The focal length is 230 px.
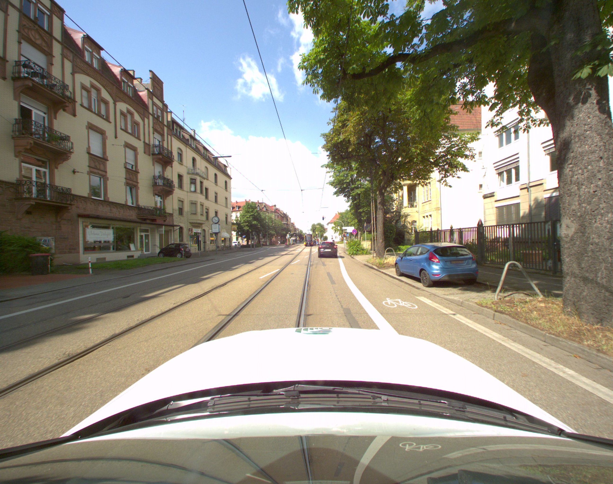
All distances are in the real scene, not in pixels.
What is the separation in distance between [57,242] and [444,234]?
2606cm

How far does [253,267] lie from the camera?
1416 cm

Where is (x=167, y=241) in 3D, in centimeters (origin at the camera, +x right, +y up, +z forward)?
(-1744, -8, 2799)

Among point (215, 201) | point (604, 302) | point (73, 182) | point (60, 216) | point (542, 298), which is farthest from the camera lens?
point (215, 201)

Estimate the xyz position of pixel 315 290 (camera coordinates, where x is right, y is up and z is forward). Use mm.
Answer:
(139, -1560, 7343)

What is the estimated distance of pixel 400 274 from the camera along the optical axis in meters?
10.2

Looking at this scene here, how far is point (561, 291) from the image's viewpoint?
3.94m

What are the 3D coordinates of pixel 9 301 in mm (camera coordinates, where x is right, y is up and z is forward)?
(-9095, -1820, 6922)

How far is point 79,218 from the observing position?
17044mm

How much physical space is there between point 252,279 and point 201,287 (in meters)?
1.98

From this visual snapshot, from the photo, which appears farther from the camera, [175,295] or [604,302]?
[175,295]

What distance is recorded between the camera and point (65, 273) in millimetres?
12094

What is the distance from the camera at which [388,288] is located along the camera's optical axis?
7625mm

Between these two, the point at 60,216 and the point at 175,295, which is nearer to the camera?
the point at 175,295

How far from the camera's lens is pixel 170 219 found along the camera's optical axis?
2802 cm

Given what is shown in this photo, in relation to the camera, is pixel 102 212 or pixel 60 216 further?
pixel 102 212

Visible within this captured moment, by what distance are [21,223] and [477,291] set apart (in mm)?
23296

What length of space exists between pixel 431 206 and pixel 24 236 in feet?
112

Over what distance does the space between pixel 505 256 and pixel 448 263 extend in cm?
553

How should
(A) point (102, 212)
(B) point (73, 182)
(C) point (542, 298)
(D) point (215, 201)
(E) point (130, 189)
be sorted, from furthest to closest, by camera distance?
(D) point (215, 201) → (E) point (130, 189) → (A) point (102, 212) → (B) point (73, 182) → (C) point (542, 298)

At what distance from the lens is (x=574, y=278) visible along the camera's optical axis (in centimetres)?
373

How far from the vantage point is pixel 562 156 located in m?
3.85

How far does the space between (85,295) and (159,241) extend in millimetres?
21600
